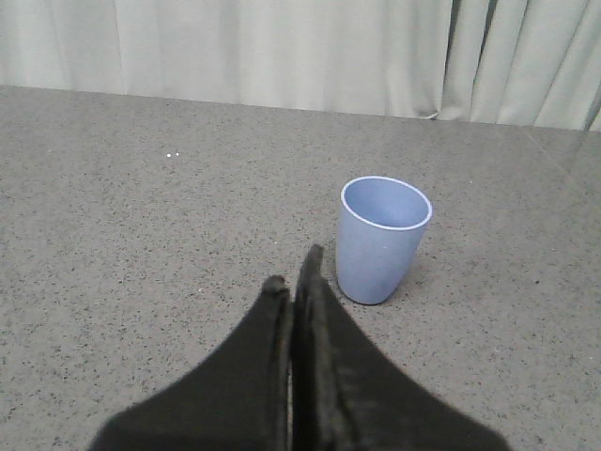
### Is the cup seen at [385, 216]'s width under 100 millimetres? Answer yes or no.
Yes

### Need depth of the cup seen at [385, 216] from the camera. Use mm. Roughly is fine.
About 448 millimetres

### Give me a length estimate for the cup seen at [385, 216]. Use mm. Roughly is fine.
About 120 millimetres

